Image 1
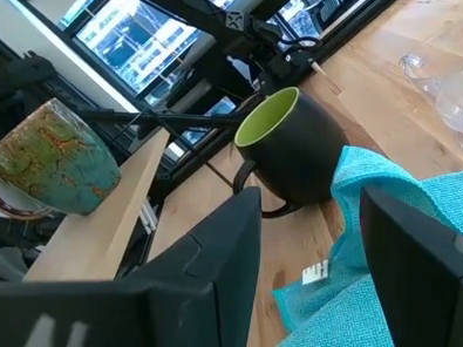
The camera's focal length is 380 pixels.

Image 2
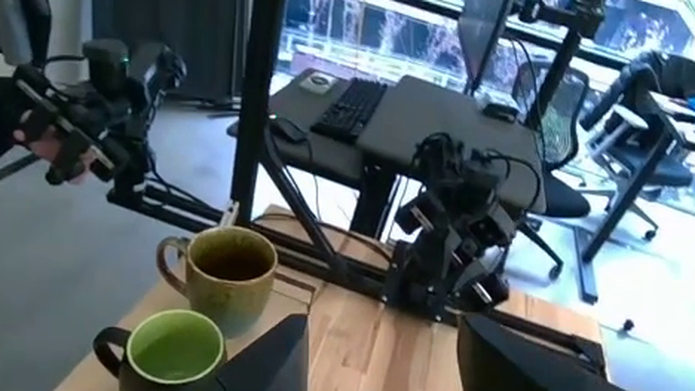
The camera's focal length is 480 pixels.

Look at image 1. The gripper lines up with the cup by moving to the left.
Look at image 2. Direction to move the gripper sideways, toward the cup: left.
